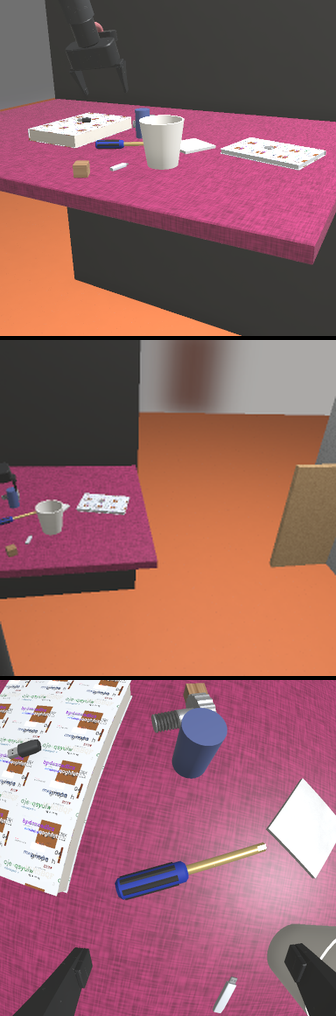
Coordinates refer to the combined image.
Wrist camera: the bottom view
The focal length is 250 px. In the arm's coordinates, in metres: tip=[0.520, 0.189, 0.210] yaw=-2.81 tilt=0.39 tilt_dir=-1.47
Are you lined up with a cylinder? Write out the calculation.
Cylinder: at (198, 741)
Where the gripper would land: (166, 910)
Gap right in the image ≈ 0.017 m
Gap up in the image ≈ 0.130 m
Image right, in the arm's axes = (cos(yaw), sin(yaw)) = (cos(-2.81), sin(-2.81)) = (-0.946, -0.326)
Image up, in the arm's axes = (-sin(yaw), cos(yaw)) = (0.326, -0.946)
Move = gap right * image right + gap up * image up = 0.017 * (-0.946, -0.326) + 0.130 * (0.326, -0.946) = (0.026, -0.129) m
New position = tip + move = (0.520, 0.189) + (0.026, -0.129) = (0.546, 0.060) m
Distance to move = sqrt(0.026^2 + (-0.129)^2) = 0.132 m
Lined up (within 0.02 m)? 0.132 >= 0.02, so no
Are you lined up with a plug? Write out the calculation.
Plug: at (224, 995)
Where the gripper would land: (166, 910)
Gap right in the image ≈ 0.060 m
Gap up in the image ≈ -0.093 m
Image right, in the arm's axes = (cos(yaw), sin(yaw)) = (cos(-2.81), sin(-2.81)) = (-0.946, -0.326)
Image up, in the arm's axes = (-sin(yaw), cos(yaw)) = (0.326, -0.946)
Move = gap right * image right + gap up * image up = 0.060 * (-0.946, -0.326) + (-0.093) * (0.326, -0.946) = (-0.087, 0.068) m
New position = tip + move = (0.520, 0.189) + (-0.087, 0.068) = (0.433, 0.257) m
Distance to move = sqrt((-0.087)^2 + 0.068^2) = 0.110 m
Lined up (within 0.02 m)? 0.110 >= 0.02, so no
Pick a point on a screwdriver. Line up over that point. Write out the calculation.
Screwdriver: at (175, 873)
Where the gripper would land: (166, 910)
Gap right in the image ≈ 0.006 m
Gap up in the image ≈ 0.035 m
Image right, in the arm's axes = (cos(yaw), sin(yaw)) = (cos(-2.81), sin(-2.81)) = (-0.946, -0.326)
Image up, in the arm's axes = (-sin(yaw), cos(yaw)) = (0.326, -0.946)
Move = gap right * image right + gap up * image up = 0.006 * (-0.946, -0.326) + 0.035 * (0.326, -0.946) = (0.006, -0.035) m
New position = tip + move = (0.520, 0.189) + (0.006, -0.035) = (0.526, 0.154) m
Distance to move = sqrt(0.006^2 + (-0.035)^2) = 0.036 m
Lined up before the move (within 0.02 m)? 0.036 >= 0.02, so no
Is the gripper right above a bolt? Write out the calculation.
Bolt: at (177, 716)
Where the gripper would land: (166, 910)
Gap right in the image ≈ 0.007 m
Gap up in the image ≈ 0.181 m
Image right, in the arm's axes = (cos(yaw), sin(yaw)) = (cos(-2.81), sin(-2.81)) = (-0.946, -0.326)
Image up, in the arm's axes = (-sin(yaw), cos(yaw)) = (0.326, -0.946)
Move = gap right * image right + gap up * image up = 0.007 * (-0.946, -0.326) + 0.181 * (0.326, -0.946) = (0.052, -0.174) m
New position = tip + move = (0.520, 0.189) + (0.052, -0.174) = (0.572, 0.015) m
Distance to move = sqrt(0.052^2 + (-0.174)^2) = 0.182 m
Lined up (within 0.02 m)? 0.182 >= 0.02, so no
